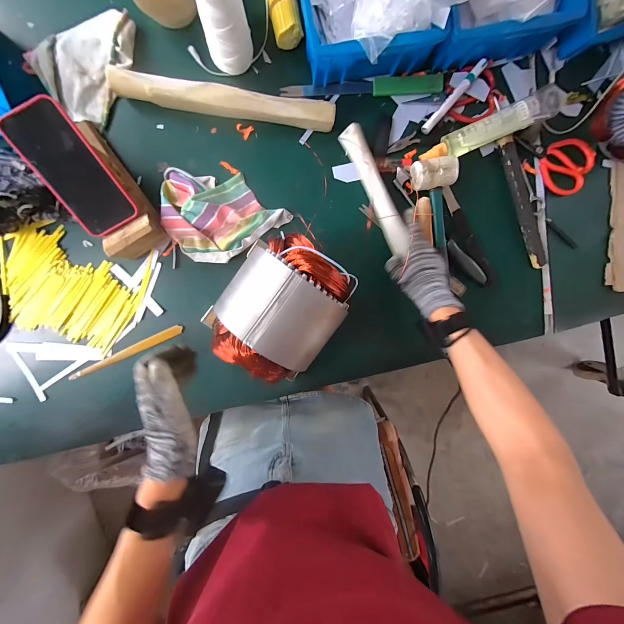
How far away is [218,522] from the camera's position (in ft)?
1.22

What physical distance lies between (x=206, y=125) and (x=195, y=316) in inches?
12.72

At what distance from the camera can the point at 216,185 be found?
0.47 metres

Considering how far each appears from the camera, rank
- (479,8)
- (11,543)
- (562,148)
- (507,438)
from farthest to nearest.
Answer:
(11,543) > (562,148) > (479,8) > (507,438)

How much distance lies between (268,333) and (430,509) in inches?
71.32

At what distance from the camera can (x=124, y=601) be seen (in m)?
0.25

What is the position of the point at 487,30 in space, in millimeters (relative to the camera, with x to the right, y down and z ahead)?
(246, -395, 380)

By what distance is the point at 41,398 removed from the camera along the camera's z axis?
18.79 inches

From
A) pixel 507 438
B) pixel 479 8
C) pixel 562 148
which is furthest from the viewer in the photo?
pixel 562 148

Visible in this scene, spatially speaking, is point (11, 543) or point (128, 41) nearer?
point (128, 41)

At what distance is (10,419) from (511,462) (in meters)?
0.78

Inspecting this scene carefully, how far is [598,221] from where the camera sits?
20.21 inches

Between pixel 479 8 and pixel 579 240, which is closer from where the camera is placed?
pixel 479 8

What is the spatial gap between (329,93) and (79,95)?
1.288ft

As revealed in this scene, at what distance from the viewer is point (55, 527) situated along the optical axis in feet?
3.47

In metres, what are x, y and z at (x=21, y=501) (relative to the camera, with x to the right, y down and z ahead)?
(-1.078, 0.703, 1.006)

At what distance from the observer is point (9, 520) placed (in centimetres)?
97.6

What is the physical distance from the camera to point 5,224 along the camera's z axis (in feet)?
1.35

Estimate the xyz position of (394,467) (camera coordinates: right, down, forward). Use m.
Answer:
(0.237, 0.448, 0.780)

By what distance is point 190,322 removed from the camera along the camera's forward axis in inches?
19.54

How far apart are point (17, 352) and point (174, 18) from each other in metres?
0.59

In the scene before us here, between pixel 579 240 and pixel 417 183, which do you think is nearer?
pixel 417 183

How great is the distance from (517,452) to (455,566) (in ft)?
5.61
